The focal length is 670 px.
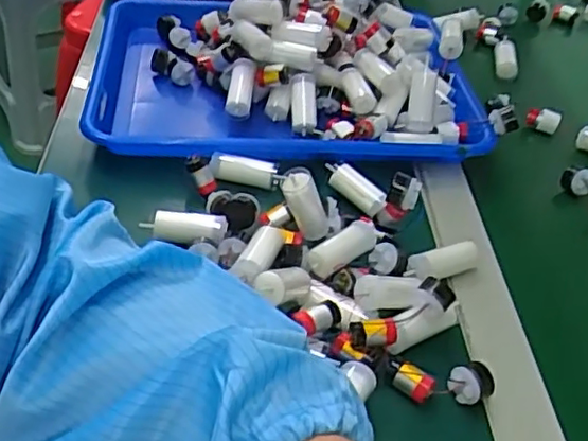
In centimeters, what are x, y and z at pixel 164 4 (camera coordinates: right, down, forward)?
(-13.5, -22.4, 69.2)

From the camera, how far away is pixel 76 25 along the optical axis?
1.347 meters

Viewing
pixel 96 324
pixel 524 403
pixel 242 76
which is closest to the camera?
pixel 96 324

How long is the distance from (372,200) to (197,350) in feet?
0.887

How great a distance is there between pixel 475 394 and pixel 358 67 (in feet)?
1.018

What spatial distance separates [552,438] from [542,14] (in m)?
0.535

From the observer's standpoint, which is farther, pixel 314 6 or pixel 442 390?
pixel 314 6

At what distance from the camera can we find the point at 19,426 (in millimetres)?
282

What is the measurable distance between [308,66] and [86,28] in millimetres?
912

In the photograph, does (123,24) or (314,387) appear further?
(123,24)

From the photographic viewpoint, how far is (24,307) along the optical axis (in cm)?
28.0

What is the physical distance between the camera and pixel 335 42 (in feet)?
1.898

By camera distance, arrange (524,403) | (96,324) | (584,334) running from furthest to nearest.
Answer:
(584,334) → (524,403) → (96,324)

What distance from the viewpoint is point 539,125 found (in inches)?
24.69

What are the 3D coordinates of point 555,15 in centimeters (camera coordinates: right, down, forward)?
(31.7, -24.9, 82.3)

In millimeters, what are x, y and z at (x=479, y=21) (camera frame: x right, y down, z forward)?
(208, -223, 757)

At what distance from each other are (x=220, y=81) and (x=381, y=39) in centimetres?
14.4

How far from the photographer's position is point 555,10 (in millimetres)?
819

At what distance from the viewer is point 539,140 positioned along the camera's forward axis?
642mm

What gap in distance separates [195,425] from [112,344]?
5.3 centimetres

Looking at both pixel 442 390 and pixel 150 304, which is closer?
pixel 150 304

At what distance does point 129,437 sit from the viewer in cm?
25.4

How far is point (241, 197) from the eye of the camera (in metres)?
0.459
